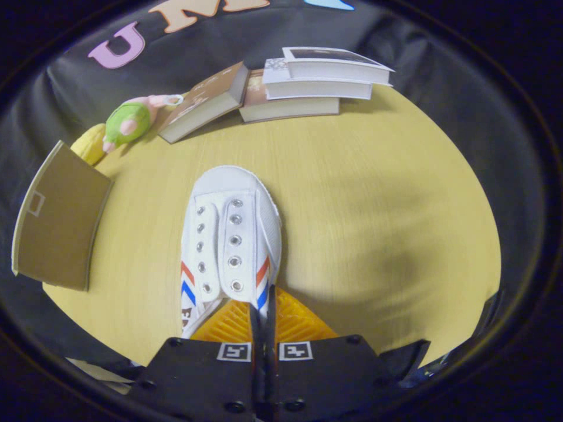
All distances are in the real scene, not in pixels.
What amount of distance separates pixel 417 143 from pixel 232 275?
1.097 ft

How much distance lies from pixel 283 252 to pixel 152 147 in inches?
14.13

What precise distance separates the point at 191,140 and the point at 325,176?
0.790 ft

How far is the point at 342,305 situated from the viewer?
0.161m

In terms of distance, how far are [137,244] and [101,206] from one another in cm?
16.6

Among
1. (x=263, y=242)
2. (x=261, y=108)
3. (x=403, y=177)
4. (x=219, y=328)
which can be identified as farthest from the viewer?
(x=261, y=108)

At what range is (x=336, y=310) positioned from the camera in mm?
159

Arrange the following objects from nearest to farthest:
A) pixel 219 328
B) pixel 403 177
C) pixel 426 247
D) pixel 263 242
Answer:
pixel 219 328, pixel 263 242, pixel 426 247, pixel 403 177

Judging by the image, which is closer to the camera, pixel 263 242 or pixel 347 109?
pixel 263 242

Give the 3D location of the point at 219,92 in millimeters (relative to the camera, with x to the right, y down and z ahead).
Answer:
(-93, -218, 237)

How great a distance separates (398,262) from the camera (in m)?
0.170

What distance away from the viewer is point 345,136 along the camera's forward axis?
253 millimetres

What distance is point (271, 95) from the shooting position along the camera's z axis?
244 mm

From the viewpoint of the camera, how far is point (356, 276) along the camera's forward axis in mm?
172

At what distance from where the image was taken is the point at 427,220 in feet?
0.609

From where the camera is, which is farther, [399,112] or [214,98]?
[399,112]

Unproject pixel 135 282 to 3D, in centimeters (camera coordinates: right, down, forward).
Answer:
(-20.7, 11.7, 19.8)

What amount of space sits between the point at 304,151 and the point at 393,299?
0.233 meters

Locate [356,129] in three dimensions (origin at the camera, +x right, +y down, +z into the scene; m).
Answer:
(0.117, -0.143, 0.256)

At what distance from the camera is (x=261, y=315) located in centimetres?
11.5

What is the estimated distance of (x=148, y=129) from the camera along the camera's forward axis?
357 mm

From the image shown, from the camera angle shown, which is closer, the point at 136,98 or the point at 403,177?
the point at 403,177

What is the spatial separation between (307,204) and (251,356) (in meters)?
0.181
